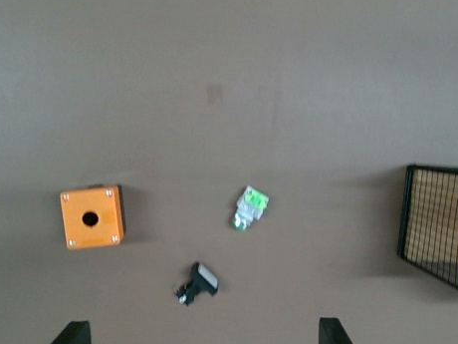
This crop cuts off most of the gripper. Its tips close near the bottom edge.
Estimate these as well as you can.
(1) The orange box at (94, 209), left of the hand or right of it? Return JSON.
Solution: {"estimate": "left"}
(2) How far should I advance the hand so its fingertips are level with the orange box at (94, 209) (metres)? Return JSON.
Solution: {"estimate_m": 0.356}
